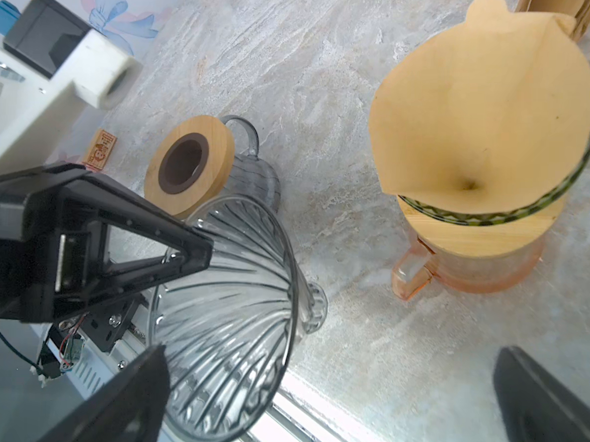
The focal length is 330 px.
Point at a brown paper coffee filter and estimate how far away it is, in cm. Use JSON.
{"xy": [482, 117], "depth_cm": 19.0}
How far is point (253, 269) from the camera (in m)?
0.211
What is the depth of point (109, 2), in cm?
67.9
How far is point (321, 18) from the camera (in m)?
0.495
